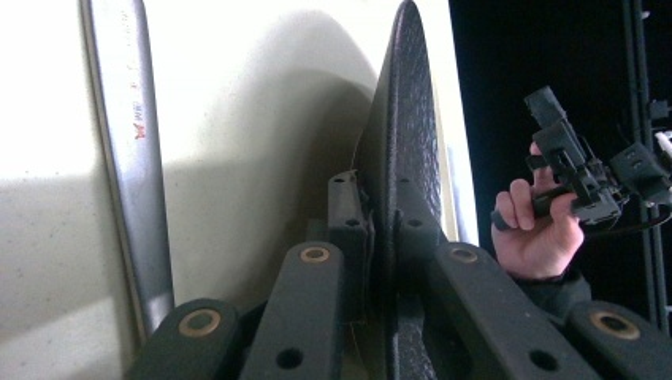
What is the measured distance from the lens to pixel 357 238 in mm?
82

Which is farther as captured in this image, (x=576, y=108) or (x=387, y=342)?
(x=576, y=108)

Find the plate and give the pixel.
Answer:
[412, 159]

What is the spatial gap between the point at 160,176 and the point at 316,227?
0.042m

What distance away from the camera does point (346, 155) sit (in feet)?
0.570

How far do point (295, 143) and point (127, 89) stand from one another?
2.62 inches

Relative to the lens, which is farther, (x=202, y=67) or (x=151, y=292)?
(x=202, y=67)

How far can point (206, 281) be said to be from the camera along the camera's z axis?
3.70 inches

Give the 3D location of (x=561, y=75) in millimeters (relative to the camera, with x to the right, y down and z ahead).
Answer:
(651, -333, 985)

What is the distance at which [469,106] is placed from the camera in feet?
3.645

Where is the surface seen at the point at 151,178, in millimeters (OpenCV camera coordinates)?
(-44, -3, 81)

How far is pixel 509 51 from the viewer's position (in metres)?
1.038

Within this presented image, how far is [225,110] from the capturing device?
105 millimetres

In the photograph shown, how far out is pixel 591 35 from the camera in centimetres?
93.7

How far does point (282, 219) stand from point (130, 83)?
0.065 metres

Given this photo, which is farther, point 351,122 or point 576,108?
point 576,108

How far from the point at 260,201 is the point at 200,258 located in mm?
29

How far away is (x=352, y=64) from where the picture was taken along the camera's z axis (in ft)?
0.621
